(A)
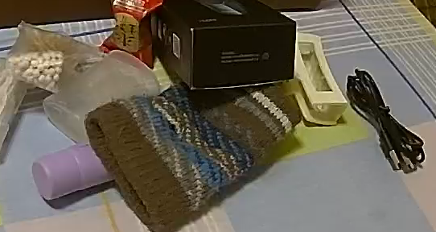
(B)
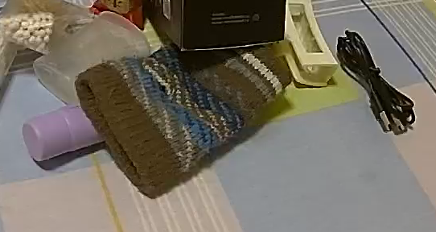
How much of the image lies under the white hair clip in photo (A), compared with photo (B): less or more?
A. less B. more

A

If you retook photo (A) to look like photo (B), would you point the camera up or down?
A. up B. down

B

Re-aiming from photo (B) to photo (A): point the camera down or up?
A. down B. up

B

